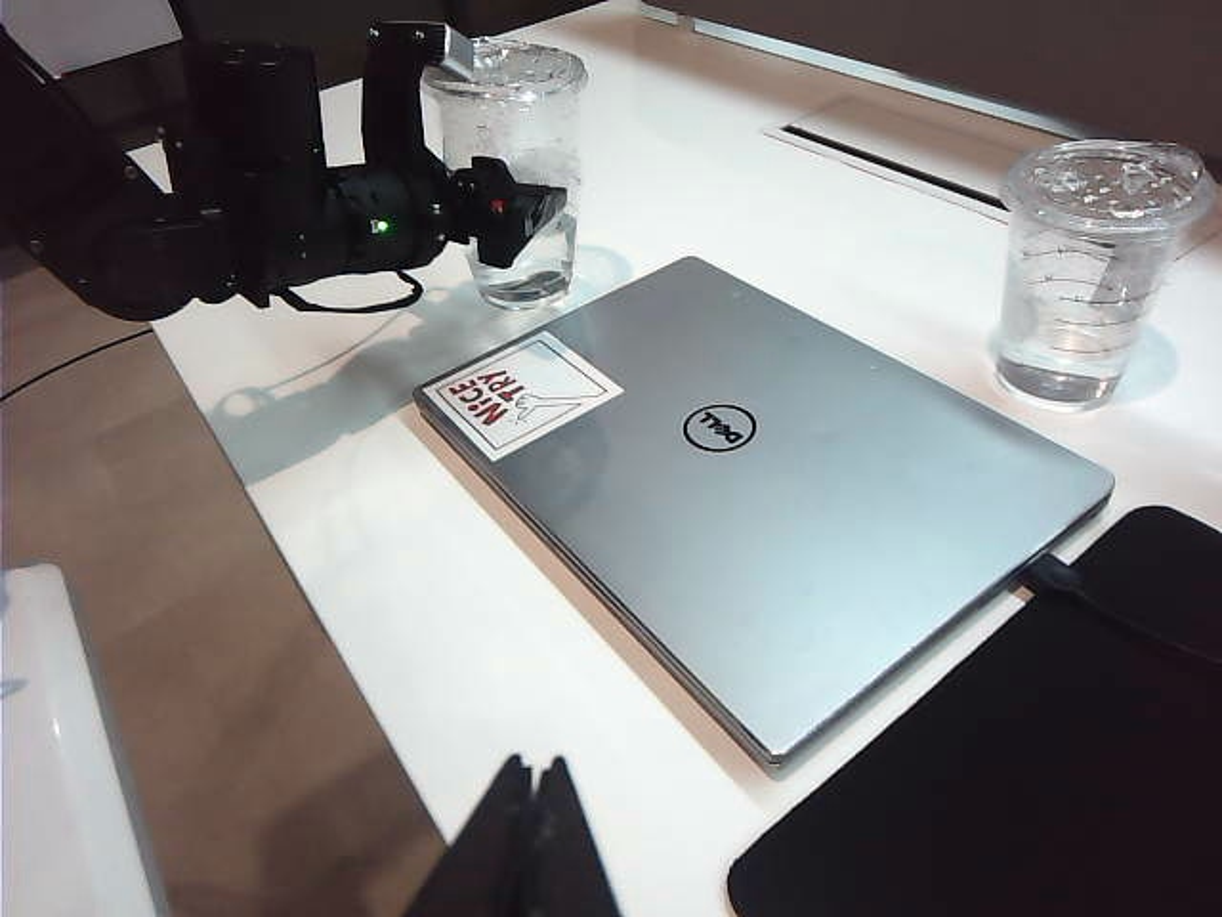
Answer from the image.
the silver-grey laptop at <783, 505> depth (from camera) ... 43 centimeters
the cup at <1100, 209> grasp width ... 8 centimeters
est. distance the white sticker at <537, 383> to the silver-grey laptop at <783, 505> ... 18 centimeters
